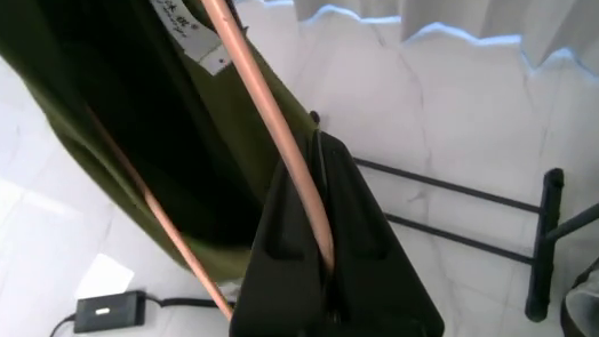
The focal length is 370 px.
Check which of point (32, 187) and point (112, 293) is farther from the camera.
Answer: Point (32, 187)
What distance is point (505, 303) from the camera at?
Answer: Approx. 96cm
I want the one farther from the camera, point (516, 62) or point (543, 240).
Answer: Point (516, 62)
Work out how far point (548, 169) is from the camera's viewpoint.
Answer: Approx. 107cm
